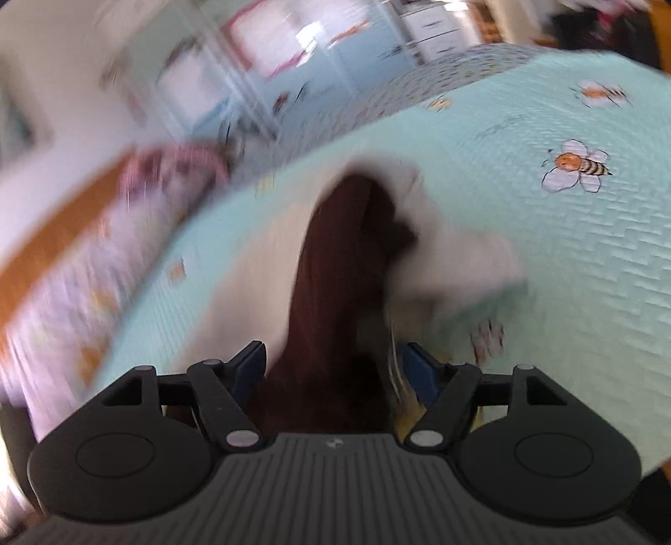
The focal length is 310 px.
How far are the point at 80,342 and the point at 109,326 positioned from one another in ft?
0.377

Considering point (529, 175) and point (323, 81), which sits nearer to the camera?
point (529, 175)

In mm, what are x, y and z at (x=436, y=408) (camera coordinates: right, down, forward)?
(24, 32, 68)

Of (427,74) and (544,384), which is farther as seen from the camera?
(427,74)

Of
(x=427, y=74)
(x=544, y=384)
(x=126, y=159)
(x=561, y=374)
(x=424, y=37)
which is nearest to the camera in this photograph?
(x=544, y=384)

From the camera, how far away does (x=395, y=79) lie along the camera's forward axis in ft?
4.091

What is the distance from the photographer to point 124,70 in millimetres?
1689

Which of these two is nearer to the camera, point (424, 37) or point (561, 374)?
point (561, 374)

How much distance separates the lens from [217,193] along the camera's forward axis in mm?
1238

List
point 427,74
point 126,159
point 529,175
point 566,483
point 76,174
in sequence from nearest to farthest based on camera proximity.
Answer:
point 566,483, point 529,175, point 427,74, point 76,174, point 126,159

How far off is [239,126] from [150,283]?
1845 mm

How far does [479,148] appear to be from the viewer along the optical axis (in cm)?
44.2

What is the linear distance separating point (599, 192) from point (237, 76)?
8.015 feet

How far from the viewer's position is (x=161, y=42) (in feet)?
5.481

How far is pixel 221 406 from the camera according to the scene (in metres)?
0.068

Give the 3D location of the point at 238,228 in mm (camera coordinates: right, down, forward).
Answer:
(-239, -113, 726)

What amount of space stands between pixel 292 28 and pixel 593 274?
2.401 m

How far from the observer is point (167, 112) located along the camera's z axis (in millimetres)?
2079

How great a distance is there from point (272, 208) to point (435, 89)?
2.129 ft

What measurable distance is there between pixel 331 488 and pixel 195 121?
8.971 ft

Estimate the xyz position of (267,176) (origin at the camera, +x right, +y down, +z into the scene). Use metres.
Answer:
(-0.225, -0.317, 0.956)

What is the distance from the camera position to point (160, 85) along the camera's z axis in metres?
1.913

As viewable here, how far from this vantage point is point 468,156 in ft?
1.445
